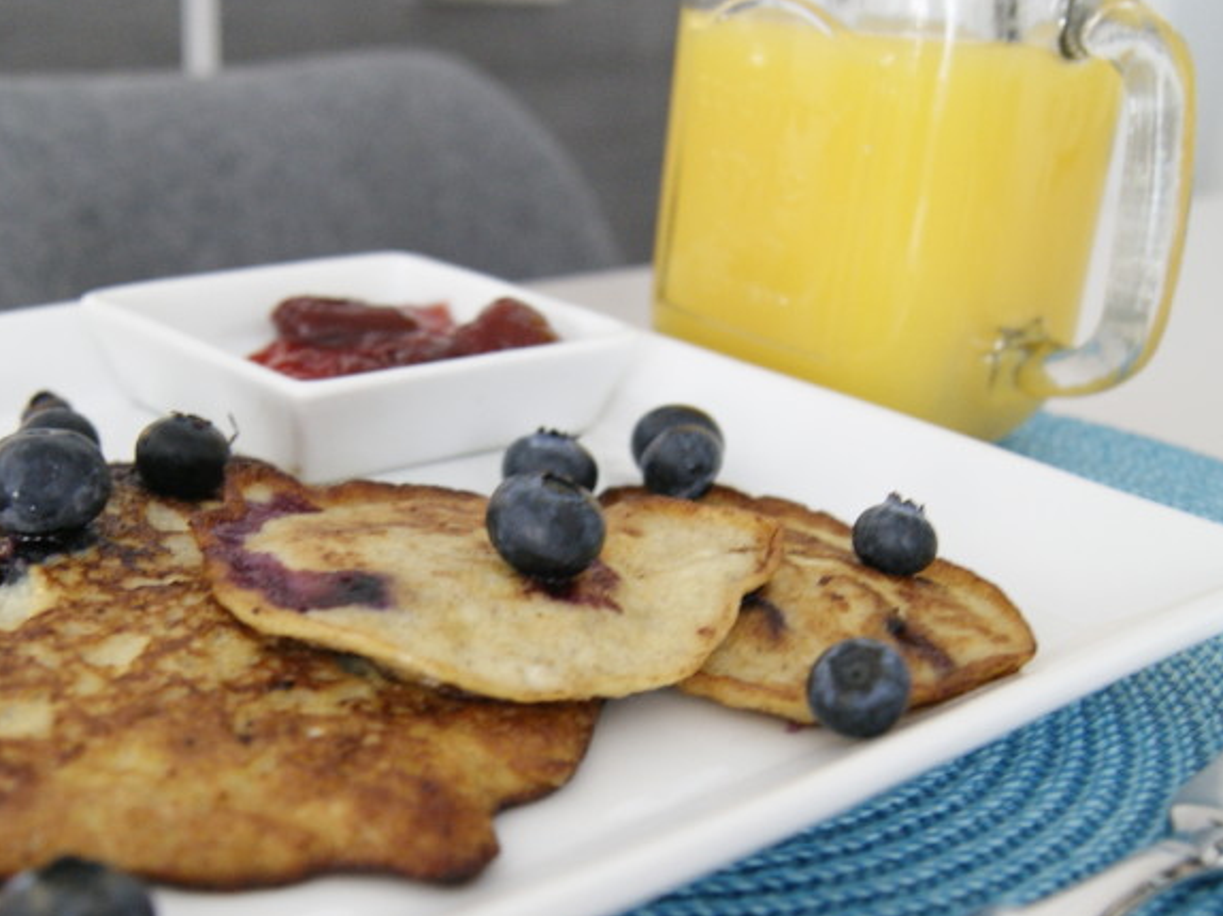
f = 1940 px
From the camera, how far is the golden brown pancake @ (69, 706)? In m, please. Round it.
0.22 metres.
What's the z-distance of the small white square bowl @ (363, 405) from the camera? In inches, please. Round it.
12 inches.
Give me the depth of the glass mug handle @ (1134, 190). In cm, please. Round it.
32 centimetres.
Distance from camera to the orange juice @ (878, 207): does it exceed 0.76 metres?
No.
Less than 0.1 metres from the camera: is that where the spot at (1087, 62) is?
No.
